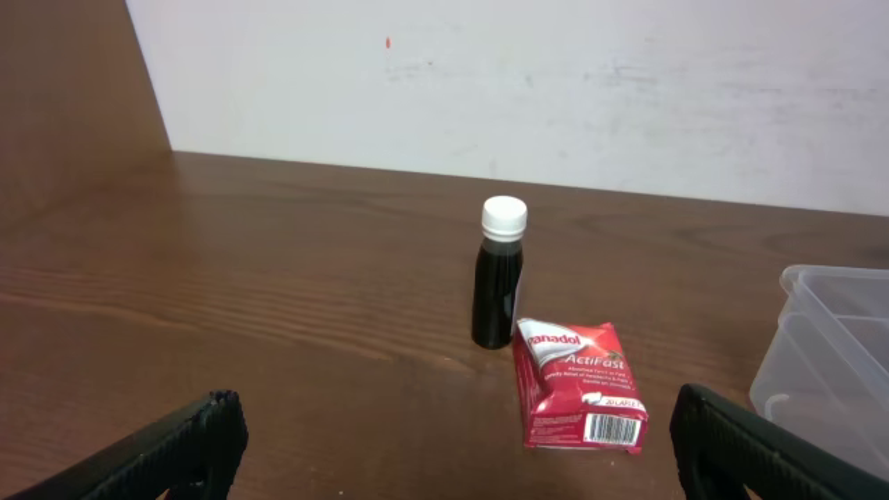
In the approach direction, what's the distance between the fingertips and the white cap at pixel x=504, y=214? Round it. Don't use digits.
Answer:
Twenty-one centimetres.
left or right of the gripper, the white cap at pixel x=504, y=214?
Answer:
Right.
